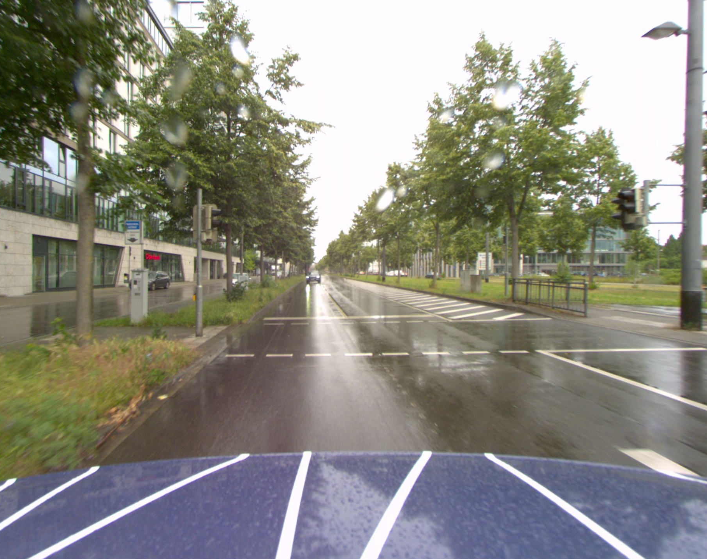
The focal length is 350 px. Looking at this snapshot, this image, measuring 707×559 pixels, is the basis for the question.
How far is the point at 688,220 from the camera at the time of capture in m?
8.84

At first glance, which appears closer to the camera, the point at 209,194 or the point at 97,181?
the point at 97,181

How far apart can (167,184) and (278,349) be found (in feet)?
12.8

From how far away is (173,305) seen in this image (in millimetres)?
15798

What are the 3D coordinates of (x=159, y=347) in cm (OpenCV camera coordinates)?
(-341, 119, 578)

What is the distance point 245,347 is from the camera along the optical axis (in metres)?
7.48

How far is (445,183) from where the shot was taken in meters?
16.0

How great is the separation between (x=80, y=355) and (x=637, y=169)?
32.6m

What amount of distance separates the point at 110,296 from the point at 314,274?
99.3 ft

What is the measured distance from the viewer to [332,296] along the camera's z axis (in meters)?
18.4

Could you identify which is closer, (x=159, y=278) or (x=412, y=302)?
(x=412, y=302)

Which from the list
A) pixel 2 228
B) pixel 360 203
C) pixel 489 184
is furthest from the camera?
pixel 360 203

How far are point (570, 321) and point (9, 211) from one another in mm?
25600

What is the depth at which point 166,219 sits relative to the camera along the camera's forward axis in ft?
42.8

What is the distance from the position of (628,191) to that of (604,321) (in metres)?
3.14

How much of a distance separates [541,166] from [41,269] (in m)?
27.0

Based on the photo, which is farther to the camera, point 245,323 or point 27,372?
point 245,323

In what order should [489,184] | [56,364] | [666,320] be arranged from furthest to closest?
[489,184], [666,320], [56,364]

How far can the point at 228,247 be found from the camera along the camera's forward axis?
14.0 meters

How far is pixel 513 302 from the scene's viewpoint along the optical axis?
13.5 m

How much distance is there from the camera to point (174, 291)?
26.1 meters

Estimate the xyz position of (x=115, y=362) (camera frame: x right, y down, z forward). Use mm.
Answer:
(-3442, 1198, 4678)

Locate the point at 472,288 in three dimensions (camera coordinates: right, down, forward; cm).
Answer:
(623, 46, 2030)
